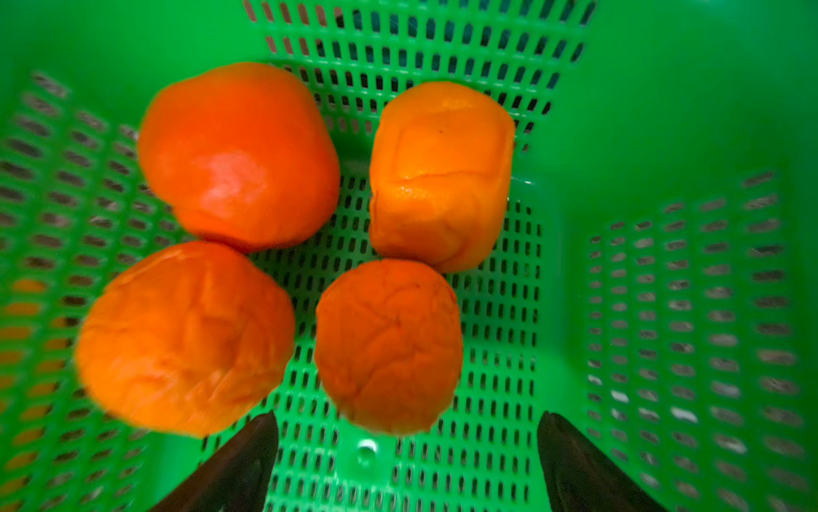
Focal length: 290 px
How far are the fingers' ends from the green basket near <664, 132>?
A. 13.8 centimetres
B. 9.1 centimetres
A
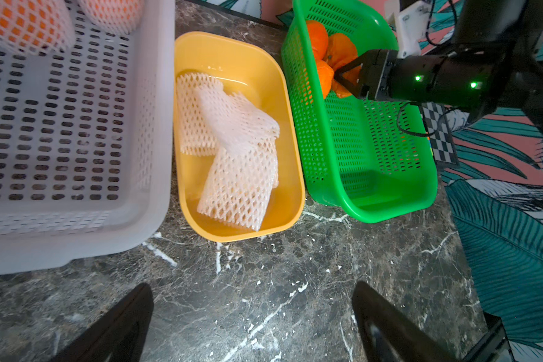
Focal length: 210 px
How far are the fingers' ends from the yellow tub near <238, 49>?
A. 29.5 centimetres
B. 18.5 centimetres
A
